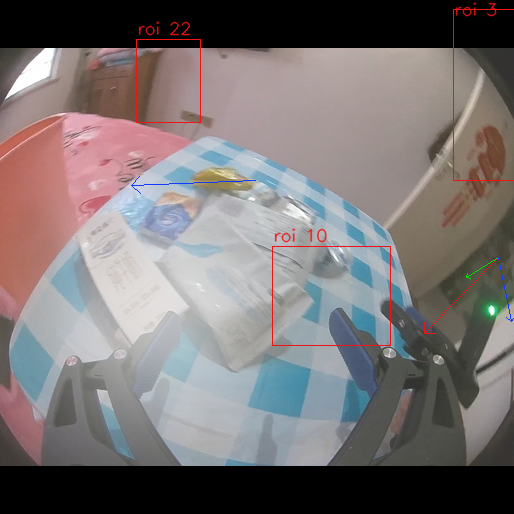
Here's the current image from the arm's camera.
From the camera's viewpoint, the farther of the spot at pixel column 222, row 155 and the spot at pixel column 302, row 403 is the spot at pixel column 222, row 155.
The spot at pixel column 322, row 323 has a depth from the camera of 8.7 inches.
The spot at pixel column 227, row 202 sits 8.7 inches from the camera.
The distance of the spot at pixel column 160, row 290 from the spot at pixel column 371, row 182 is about 60.5 inches.
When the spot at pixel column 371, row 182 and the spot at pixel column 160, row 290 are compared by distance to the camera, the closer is the spot at pixel column 160, row 290.
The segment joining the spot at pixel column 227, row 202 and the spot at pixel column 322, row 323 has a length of 7.2 inches.
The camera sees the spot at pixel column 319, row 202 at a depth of 16.2 inches.
